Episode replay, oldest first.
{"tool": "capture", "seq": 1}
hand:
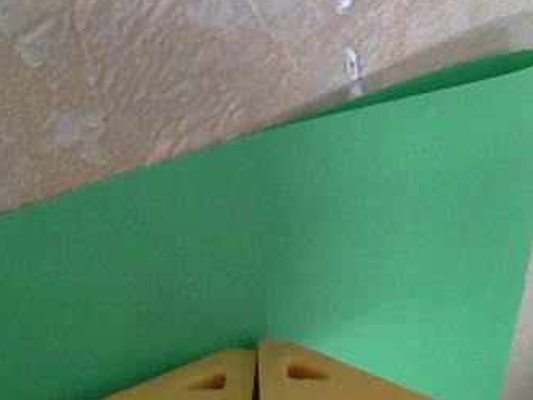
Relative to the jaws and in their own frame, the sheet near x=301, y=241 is 1 cm to the right, 2 cm up and 0 cm forward.
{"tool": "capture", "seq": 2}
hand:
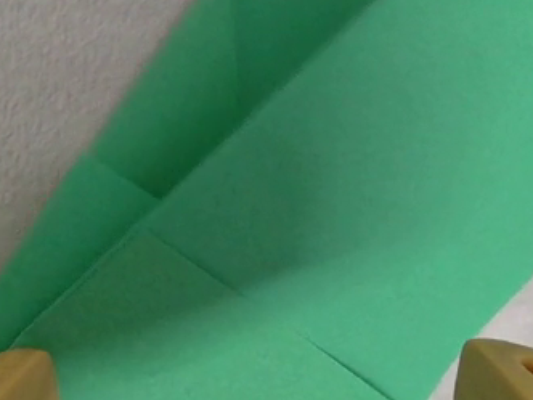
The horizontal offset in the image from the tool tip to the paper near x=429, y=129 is 4 cm to the right.
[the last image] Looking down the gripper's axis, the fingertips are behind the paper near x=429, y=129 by 5 cm.
